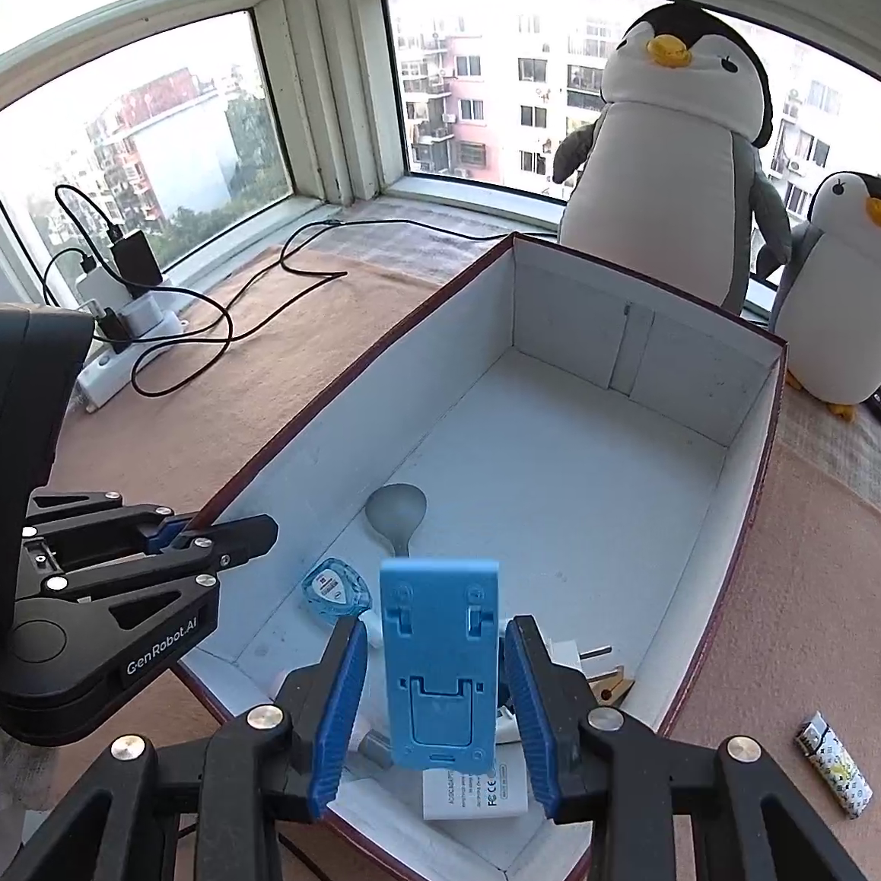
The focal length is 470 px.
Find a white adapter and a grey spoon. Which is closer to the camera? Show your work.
White adapter: pixel (475, 794), depth ≈ 17.5 cm
Grey spoon: pixel (399, 513), depth ≈ 27.6 cm
Comparison: 17.5 < 27.6
Closer: white adapter
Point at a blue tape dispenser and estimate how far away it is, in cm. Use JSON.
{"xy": [338, 589], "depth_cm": 24.0}
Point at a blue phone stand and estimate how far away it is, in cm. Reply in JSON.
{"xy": [438, 665], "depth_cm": 12.1}
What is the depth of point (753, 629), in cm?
22.3
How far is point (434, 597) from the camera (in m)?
0.122
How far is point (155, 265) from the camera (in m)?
0.368
